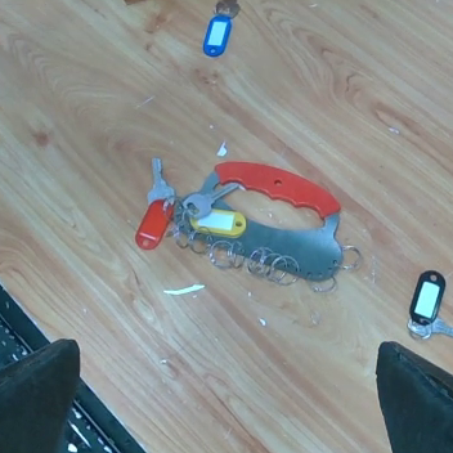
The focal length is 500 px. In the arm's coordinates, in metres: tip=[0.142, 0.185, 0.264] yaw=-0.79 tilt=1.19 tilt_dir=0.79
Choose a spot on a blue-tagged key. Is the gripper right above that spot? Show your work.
Blue-tagged key: at (218, 34)
Where the gripper would land: (247, 416)
Offset right in the image: about -0.030 m
Offset up in the image: about 0.372 m
Image right, in the arm's axes = (cos(yaw), sin(yaw)) = (cos(-0.79), sin(-0.79)) = (0.704, -0.710)
Image up, in the arm's axes = (-sin(yaw), cos(yaw)) = (0.710, 0.704)
Move = offset right * image right + offset up * image up = -0.030 * (0.704, -0.710) + 0.372 * (0.710, 0.704) = (0.243, 0.283) m
Goal = tip + move = (0.142, 0.185) + (0.243, 0.283) = (0.385, 0.468) m
Length of the move = sqrt(0.243^2 + 0.283^2) = 0.373 m
Lined up (within 0.02 m)? 0.373 >= 0.02, so no
